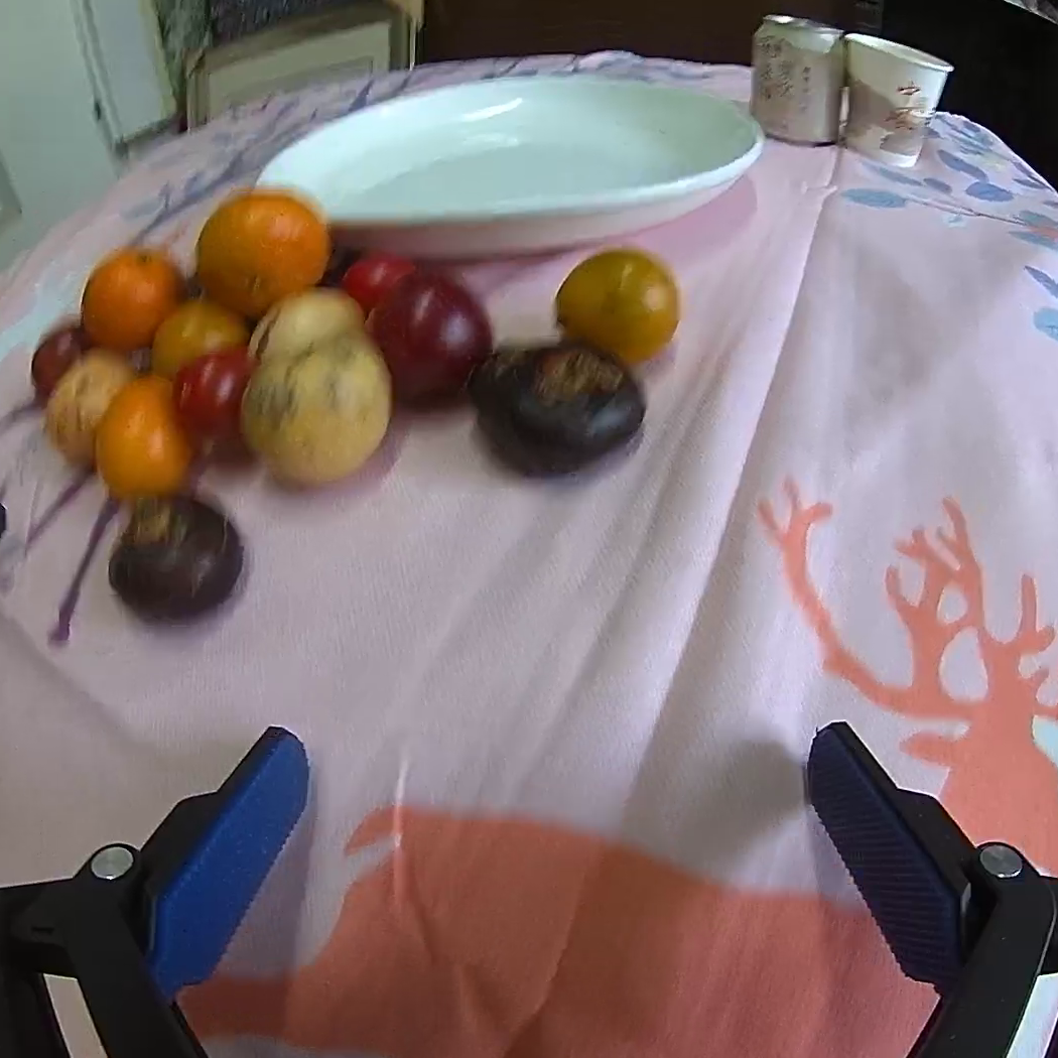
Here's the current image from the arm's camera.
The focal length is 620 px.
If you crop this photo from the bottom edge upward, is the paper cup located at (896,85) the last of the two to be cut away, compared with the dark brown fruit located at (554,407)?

Yes.

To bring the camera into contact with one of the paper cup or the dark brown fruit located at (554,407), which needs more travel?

The paper cup.

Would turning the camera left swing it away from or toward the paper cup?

Away from.

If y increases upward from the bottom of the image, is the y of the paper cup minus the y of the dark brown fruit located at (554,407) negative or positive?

Positive.

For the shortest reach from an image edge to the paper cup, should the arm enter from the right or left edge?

Right.

